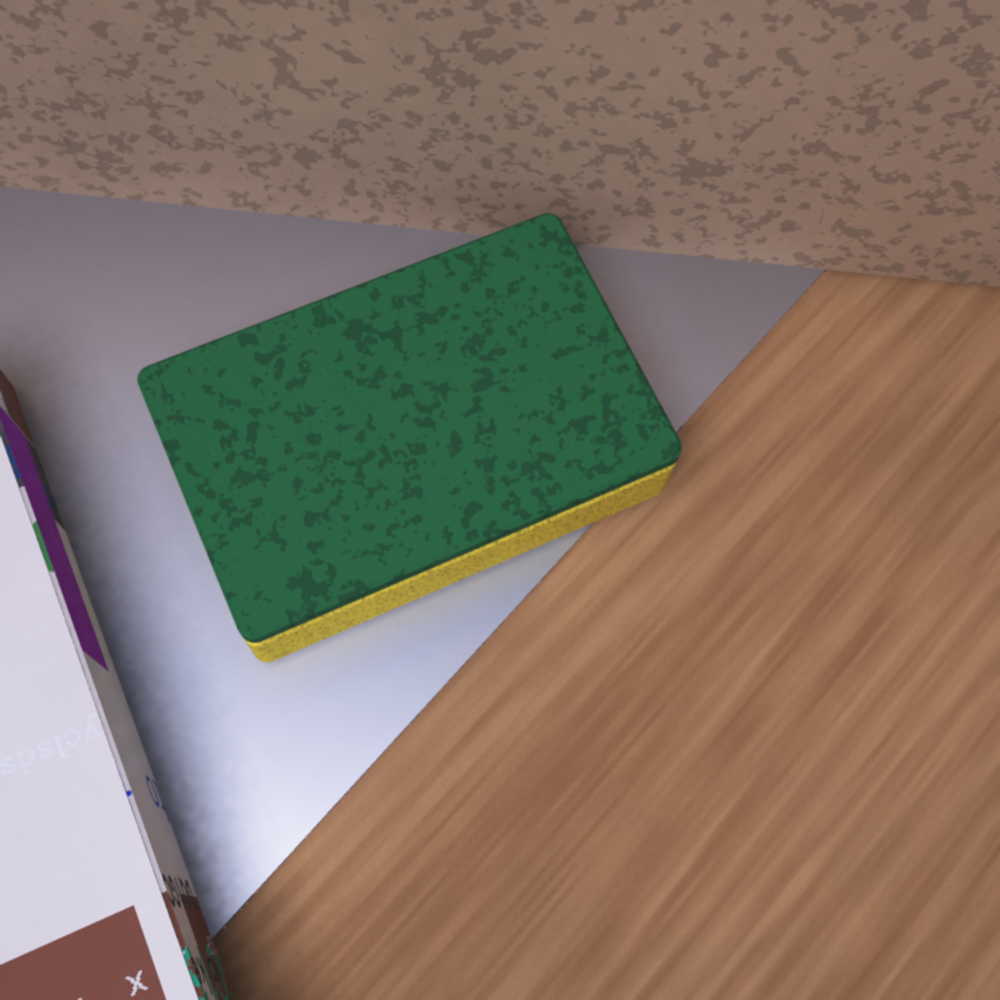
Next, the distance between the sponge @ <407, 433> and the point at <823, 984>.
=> 0.152 meters
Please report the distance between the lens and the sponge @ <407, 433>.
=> 0.289 meters
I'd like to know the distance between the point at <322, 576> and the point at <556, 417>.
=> 0.064 meters
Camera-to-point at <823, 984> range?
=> 0.281 meters
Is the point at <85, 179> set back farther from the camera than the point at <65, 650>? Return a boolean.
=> True
